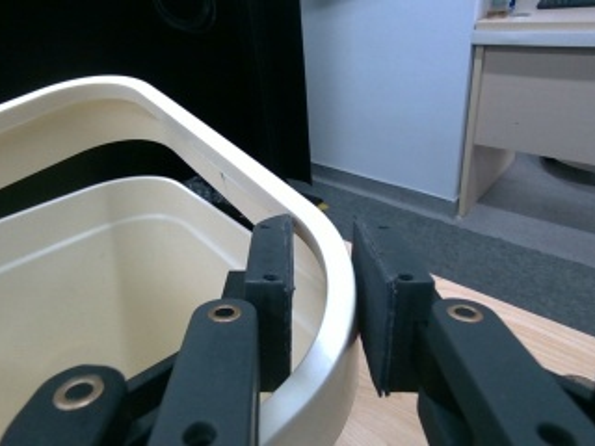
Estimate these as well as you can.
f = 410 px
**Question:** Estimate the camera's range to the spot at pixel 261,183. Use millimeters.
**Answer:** The camera is 145 mm from the spot at pixel 261,183.

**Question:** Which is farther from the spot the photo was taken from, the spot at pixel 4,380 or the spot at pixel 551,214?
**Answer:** The spot at pixel 551,214, by depth.

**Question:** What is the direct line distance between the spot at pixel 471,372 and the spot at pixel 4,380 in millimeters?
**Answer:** Close to 249 mm.

